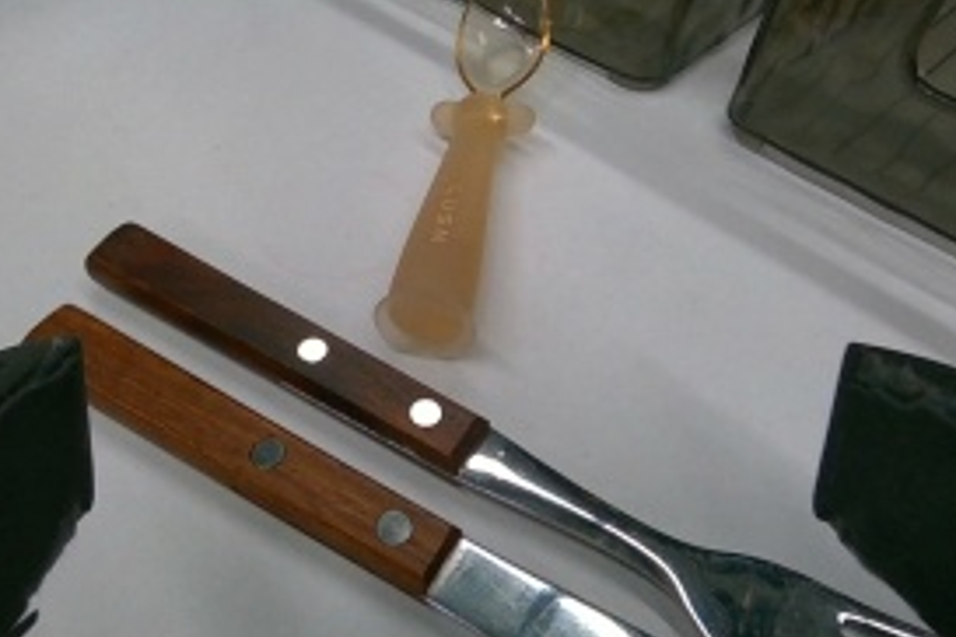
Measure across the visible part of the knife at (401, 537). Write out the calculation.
Physical size: about 1.3 cm
Opposite edges: (380, 575), (418, 508)
Size in the image = sqrt((418 - 380)^2 + (575 - 508)^2) = 77 px
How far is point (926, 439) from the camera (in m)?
0.074
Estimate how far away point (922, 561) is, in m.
0.075
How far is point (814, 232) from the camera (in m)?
0.180
